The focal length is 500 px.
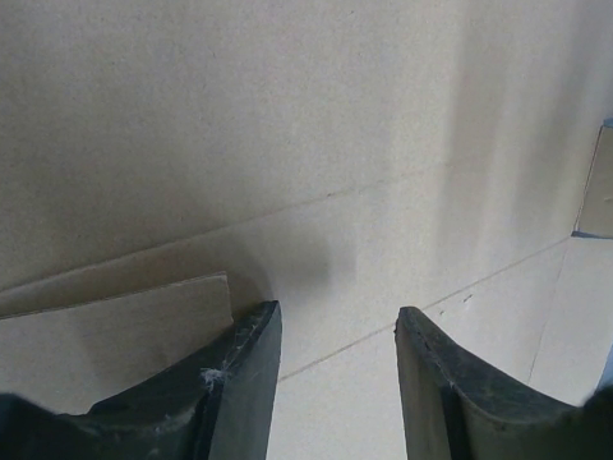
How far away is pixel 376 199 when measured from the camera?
0.157 metres

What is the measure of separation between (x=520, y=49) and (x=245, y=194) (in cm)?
11.1

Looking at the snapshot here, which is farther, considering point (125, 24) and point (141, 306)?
point (141, 306)

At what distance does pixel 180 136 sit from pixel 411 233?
9.1cm

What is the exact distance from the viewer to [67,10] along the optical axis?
9.3 cm

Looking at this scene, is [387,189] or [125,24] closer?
[125,24]

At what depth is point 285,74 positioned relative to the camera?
12.3cm

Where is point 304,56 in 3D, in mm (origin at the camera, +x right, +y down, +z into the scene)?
(0, -42, 124)

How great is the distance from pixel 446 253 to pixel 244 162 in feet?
0.324

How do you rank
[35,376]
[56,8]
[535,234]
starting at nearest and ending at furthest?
[56,8] → [35,376] → [535,234]

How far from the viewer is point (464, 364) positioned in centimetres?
9.2

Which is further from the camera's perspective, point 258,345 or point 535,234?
point 535,234

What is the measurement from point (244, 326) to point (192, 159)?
41mm

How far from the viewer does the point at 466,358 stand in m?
0.096

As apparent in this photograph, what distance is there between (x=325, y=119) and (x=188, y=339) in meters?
0.068

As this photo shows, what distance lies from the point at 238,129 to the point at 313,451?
0.130 m

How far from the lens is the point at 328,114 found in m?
0.135

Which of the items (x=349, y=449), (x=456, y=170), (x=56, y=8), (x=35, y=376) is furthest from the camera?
(x=349, y=449)

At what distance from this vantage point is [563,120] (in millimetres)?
204

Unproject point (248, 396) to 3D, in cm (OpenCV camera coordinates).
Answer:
(-1.2, 3.5, 10.4)

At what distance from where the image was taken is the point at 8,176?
9.6 centimetres

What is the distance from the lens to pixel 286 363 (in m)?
0.161

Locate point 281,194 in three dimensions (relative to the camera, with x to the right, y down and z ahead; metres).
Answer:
(-0.007, -0.009, 0.136)
